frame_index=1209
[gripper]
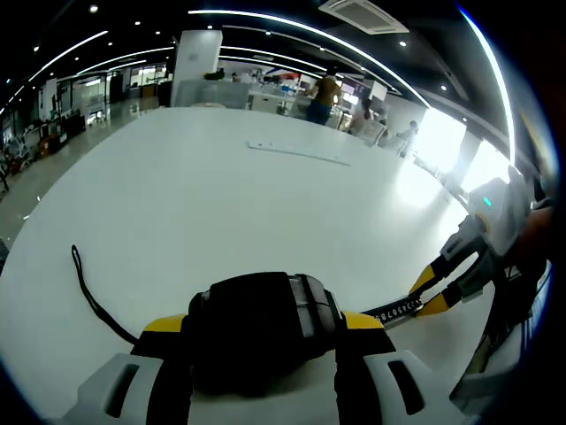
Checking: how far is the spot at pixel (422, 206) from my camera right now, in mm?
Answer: roughly 453mm
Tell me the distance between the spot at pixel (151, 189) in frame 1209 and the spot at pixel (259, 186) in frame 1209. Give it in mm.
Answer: roughly 168mm
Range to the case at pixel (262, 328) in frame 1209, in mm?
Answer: roughly 63mm
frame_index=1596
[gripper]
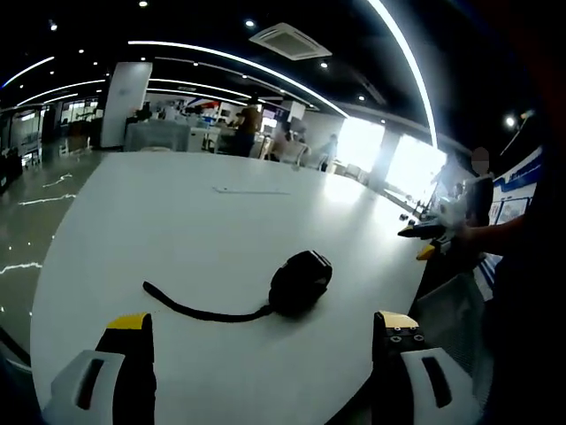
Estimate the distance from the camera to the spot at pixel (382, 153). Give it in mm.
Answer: roughly 4338mm
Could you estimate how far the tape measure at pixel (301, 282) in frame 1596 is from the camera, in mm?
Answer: roughly 226mm
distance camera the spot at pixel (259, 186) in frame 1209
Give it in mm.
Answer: roughly 293mm
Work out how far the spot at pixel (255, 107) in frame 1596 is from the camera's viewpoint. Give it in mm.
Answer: roughly 2848mm
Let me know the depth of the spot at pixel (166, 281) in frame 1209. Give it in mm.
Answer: roughly 145mm
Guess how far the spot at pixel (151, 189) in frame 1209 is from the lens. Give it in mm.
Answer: roughly 230mm
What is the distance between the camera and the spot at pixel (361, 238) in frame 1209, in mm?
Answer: roughly 254mm
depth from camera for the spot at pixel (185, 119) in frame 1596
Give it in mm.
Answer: roughly 4220mm
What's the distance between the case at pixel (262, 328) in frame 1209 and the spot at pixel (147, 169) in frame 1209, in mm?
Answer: roughly 327mm
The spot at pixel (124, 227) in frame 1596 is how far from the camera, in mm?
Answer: roughly 291mm
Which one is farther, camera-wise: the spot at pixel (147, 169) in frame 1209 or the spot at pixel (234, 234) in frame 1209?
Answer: the spot at pixel (147, 169) in frame 1209
